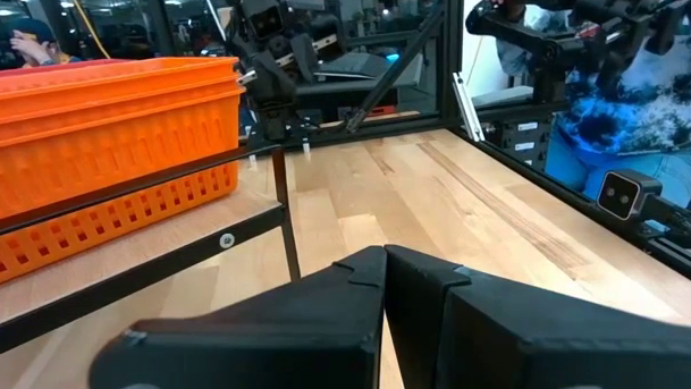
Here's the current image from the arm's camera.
From the camera's viewpoint, the farther of point <195, 124> and point <169, 297> is point <169, 297>.
Along the camera's viewing axis, point <638, 372> is 4.0 cm out.
Seen from the camera, point <48, 153> lies at a depth of 15.1 cm.
Out of point <227, 72> and point <10, 217>, the one further from the camera is point <227, 72>.
